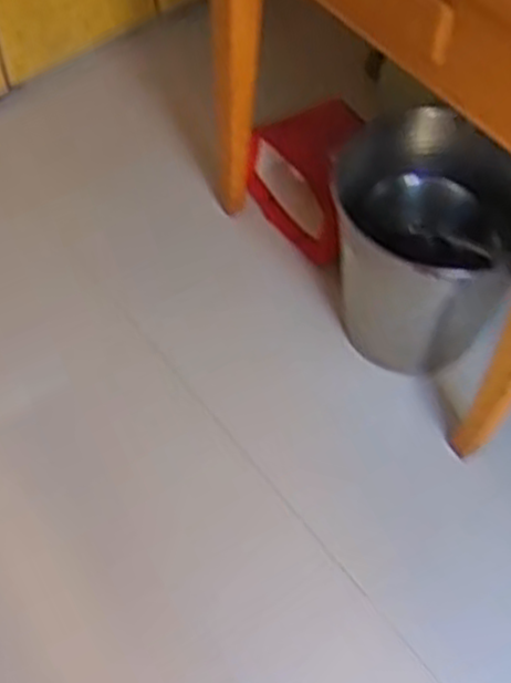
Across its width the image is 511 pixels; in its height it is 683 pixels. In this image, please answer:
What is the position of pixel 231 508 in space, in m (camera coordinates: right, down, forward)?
(-0.040, 0.282, 1.363)

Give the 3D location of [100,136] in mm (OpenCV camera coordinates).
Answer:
(-384, -484, 2120)

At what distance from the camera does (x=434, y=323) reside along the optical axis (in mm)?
1468

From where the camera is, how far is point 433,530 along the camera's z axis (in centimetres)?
182.4

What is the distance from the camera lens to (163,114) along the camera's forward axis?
204.4 centimetres

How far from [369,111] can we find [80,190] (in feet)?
2.460

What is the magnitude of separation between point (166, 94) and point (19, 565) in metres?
1.186

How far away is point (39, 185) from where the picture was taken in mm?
2159

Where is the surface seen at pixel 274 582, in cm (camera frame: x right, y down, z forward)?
(3.2, 39.3, 130.3)

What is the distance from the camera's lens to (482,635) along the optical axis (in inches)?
68.57

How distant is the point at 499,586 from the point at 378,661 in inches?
22.78

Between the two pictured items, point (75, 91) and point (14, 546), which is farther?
point (75, 91)

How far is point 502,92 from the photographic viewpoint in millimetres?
1044

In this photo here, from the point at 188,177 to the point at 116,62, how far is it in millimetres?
295

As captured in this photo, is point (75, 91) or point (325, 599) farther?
point (75, 91)

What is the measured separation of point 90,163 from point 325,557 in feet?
4.118

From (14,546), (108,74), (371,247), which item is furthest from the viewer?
(108,74)

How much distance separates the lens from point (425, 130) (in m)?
1.486

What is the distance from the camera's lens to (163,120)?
80.83 inches

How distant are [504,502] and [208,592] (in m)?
0.735

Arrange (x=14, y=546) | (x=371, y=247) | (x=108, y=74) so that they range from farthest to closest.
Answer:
(x=108, y=74) > (x=371, y=247) > (x=14, y=546)

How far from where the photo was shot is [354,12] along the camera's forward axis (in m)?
1.215
